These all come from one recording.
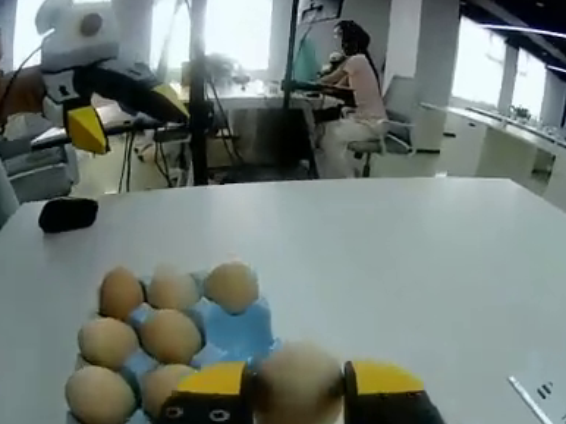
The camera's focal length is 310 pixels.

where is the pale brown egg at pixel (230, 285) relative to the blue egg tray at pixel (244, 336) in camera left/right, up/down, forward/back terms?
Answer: left by 1.1 cm, up by 3.6 cm, forward by 1.2 cm
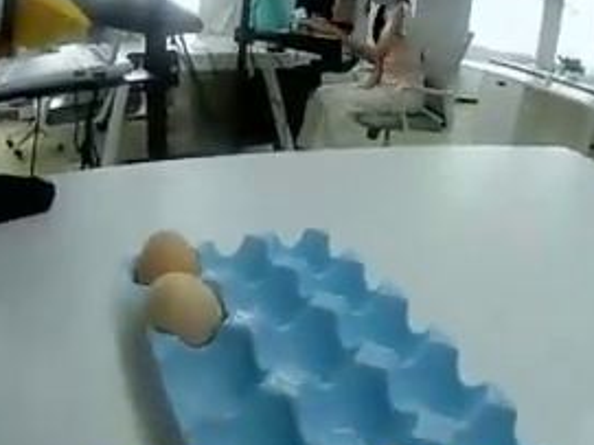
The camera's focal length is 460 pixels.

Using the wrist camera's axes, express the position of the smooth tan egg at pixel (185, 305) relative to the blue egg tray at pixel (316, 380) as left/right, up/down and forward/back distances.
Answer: left by 6.4 cm, up by 3.4 cm, forward by 1.0 cm
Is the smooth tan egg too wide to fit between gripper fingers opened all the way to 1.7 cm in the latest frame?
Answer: yes
